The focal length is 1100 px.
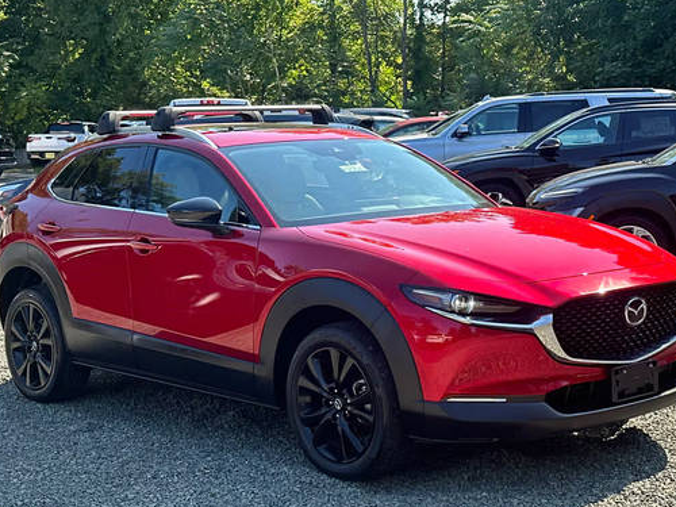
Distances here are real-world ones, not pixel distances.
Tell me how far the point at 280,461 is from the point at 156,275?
1.21 metres

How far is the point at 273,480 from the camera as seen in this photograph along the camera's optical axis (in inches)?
196

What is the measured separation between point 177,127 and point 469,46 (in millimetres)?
36394

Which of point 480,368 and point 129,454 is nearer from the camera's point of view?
point 480,368

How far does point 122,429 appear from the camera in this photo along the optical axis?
5983 millimetres

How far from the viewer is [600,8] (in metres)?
30.9

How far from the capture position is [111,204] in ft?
20.5

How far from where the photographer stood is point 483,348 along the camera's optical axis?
4.46 metres

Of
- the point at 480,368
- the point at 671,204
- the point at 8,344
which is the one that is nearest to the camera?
the point at 480,368

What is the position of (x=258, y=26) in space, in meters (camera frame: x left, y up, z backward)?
(3.11, 8.92, -42.95)

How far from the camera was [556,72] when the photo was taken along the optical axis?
35470mm

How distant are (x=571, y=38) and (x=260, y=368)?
2923 cm

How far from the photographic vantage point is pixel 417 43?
4726 centimetres

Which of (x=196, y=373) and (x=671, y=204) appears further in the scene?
(x=671, y=204)

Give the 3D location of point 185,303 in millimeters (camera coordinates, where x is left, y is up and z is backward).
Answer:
(770, -253, -5550)

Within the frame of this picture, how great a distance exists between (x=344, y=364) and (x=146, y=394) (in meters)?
2.33

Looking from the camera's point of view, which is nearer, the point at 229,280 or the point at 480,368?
the point at 480,368

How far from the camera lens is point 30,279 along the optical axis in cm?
696

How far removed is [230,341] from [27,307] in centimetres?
196

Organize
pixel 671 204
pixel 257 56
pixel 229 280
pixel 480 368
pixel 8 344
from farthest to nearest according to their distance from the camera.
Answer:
pixel 257 56, pixel 671 204, pixel 8 344, pixel 229 280, pixel 480 368

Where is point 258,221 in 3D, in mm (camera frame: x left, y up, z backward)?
(385, 158, -5335)

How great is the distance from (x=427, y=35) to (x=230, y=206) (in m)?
43.8

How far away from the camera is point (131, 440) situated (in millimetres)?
5761
